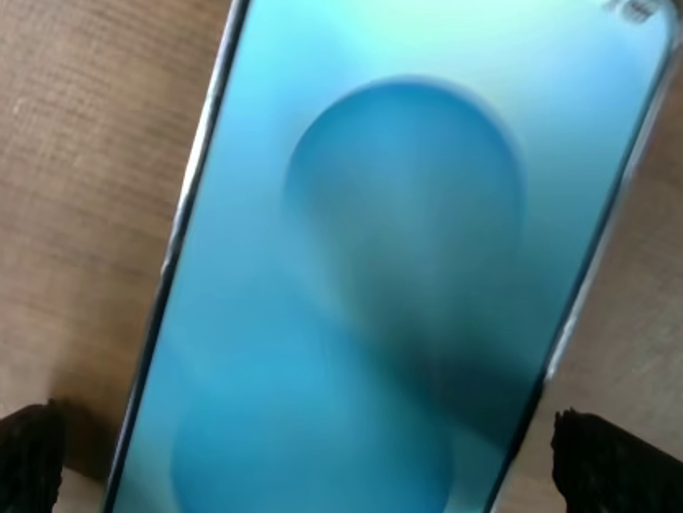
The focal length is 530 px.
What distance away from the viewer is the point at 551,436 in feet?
0.36

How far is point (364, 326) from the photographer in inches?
3.65

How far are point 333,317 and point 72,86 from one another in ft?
0.19

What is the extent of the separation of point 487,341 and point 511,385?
1.0cm

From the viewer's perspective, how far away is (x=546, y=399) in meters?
0.11

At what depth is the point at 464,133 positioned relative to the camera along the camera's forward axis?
0.288ft

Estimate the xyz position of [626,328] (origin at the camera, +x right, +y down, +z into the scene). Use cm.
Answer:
(5.7, 1.4, 10.9)

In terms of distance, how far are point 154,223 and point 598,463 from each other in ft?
0.28

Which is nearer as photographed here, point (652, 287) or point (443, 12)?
point (443, 12)

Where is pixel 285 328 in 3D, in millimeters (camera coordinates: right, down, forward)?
(-10, 12, 92)

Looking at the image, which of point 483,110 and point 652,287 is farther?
point 652,287

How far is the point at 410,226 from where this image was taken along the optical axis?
0.09 metres

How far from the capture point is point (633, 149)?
101mm

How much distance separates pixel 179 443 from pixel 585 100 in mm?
92

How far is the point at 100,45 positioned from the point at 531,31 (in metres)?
0.07

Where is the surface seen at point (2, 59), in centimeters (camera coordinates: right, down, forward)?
(-5.6, -3.3, 8.5)

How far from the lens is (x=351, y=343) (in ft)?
0.30

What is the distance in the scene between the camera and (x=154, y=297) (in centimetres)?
9.5

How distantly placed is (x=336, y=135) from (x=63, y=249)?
5.2 centimetres

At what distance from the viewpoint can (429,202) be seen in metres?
0.09
